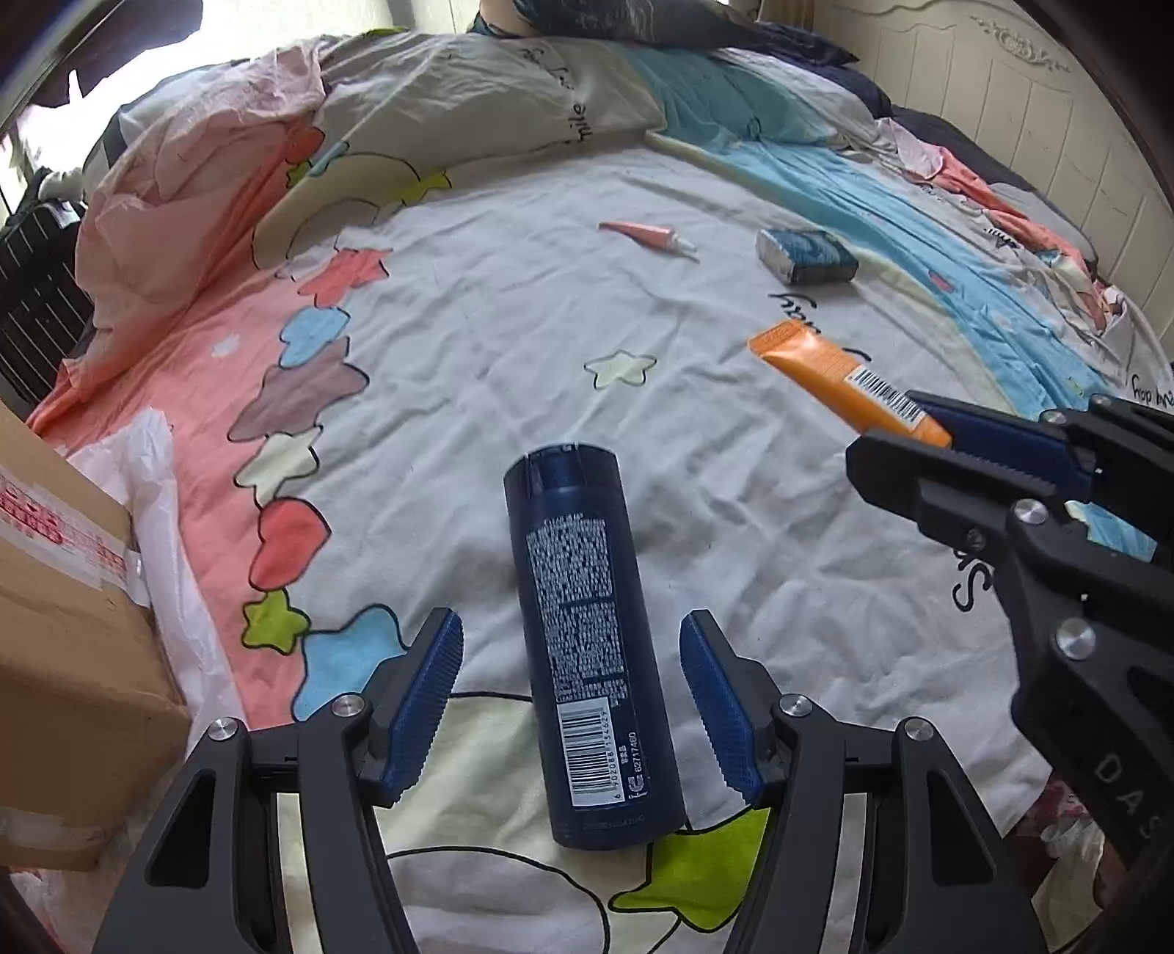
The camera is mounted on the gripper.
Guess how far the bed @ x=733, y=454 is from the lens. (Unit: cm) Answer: Maybe 18.3 centimetres.
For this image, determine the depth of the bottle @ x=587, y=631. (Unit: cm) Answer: That's 12.7 centimetres.
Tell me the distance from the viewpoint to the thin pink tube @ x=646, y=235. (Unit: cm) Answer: Around 26.6 centimetres.
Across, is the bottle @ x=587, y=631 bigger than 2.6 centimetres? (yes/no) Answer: yes
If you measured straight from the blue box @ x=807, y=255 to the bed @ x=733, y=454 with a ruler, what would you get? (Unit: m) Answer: approx 0.173 metres
